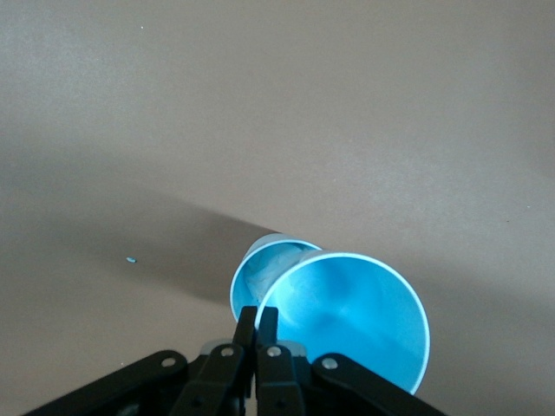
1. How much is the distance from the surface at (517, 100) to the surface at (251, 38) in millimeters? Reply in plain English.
About 244 millimeters, straight-line.
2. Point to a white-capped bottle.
There isn't a white-capped bottle in this view.
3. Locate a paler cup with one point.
(261, 269)
